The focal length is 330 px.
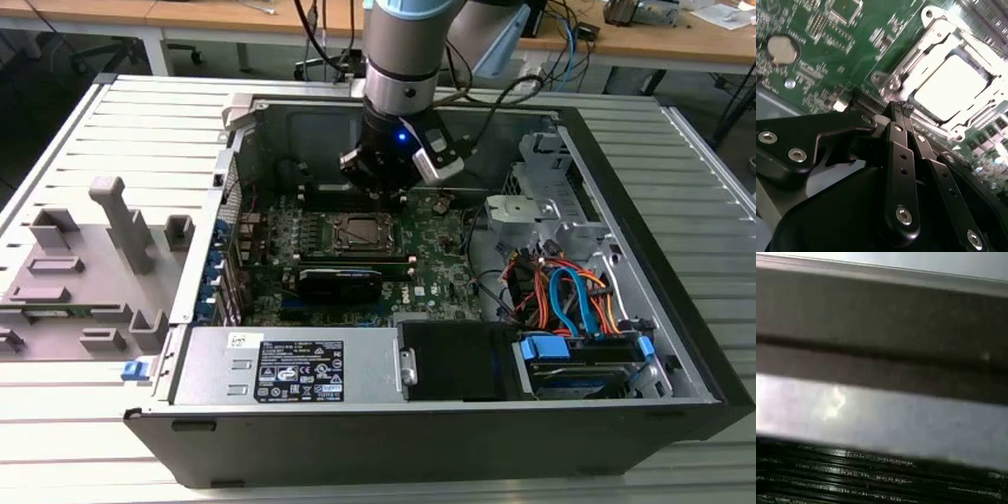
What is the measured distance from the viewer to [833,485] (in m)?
0.181

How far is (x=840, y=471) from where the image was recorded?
7.14 inches

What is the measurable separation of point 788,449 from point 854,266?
12.8cm

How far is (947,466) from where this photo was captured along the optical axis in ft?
0.563

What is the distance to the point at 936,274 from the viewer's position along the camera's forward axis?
22.1 cm

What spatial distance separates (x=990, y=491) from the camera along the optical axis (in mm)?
166

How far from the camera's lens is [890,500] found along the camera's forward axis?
174 millimetres

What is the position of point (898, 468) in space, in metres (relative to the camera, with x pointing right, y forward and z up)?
(0.009, 0.177, -0.050)

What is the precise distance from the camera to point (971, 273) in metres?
0.218

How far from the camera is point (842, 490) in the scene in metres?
0.179

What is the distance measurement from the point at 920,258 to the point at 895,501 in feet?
0.515

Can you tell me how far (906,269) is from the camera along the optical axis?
0.739 ft

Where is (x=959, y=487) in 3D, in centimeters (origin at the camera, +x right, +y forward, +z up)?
(4.2, 16.9, -5.9)

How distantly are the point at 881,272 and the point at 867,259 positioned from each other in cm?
1.4

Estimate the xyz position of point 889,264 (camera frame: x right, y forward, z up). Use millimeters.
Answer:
(6, 228, 75)
